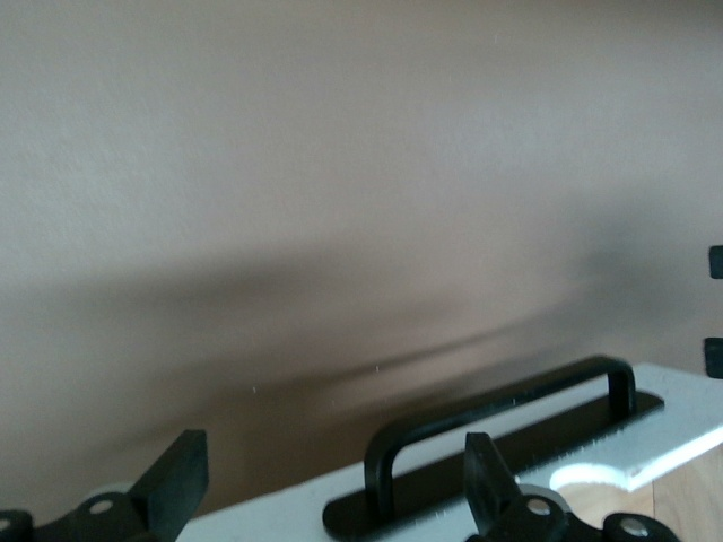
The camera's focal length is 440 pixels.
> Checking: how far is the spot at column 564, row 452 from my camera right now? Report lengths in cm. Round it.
23cm
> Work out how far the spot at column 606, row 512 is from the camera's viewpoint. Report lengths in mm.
423mm
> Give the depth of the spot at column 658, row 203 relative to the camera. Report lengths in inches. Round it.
20in
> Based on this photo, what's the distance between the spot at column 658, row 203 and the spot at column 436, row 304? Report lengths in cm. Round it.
33cm
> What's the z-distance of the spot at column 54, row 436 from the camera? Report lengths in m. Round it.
0.25m
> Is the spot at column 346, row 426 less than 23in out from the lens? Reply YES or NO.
YES
